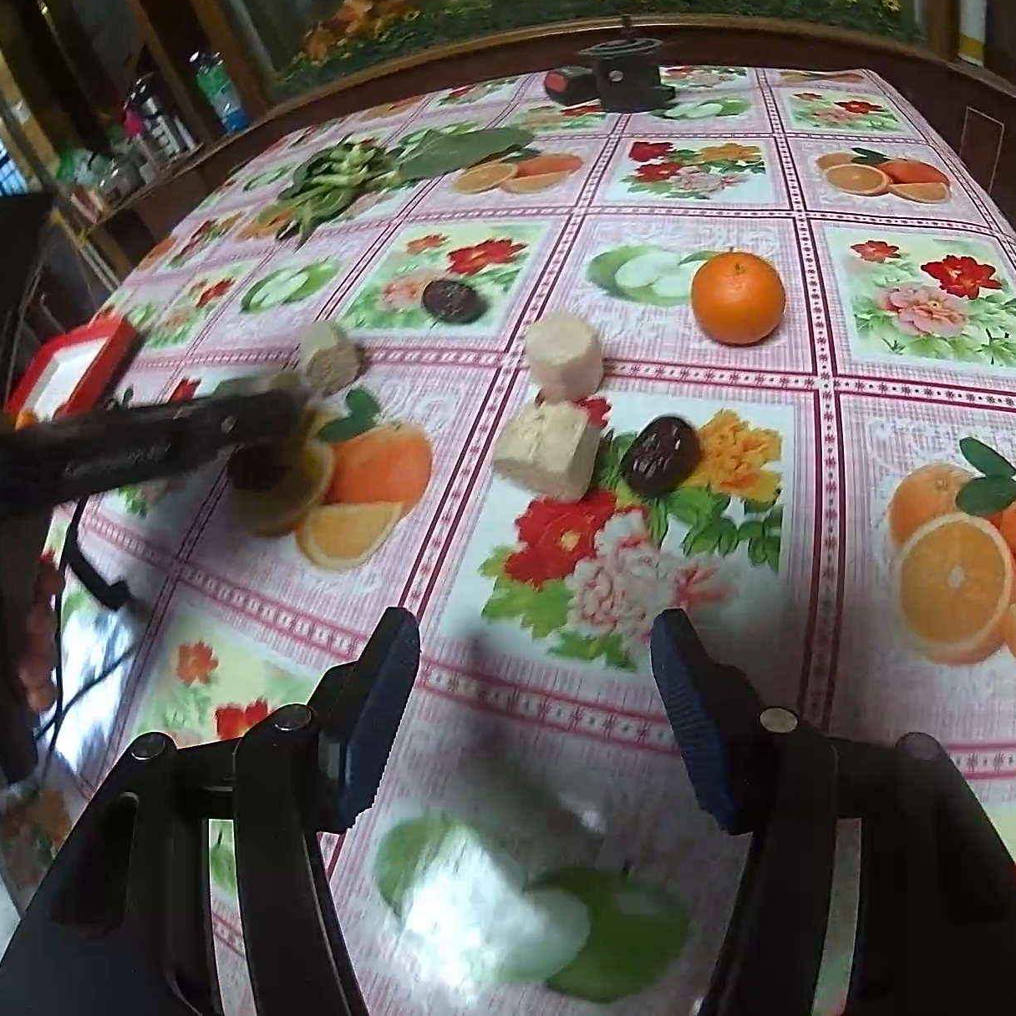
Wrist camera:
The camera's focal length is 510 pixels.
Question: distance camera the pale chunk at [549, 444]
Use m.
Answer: 0.144

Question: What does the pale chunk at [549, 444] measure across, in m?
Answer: 0.029

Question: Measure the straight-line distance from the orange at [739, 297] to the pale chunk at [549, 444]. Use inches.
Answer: 3.4

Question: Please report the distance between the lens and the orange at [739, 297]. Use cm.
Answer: 15.9

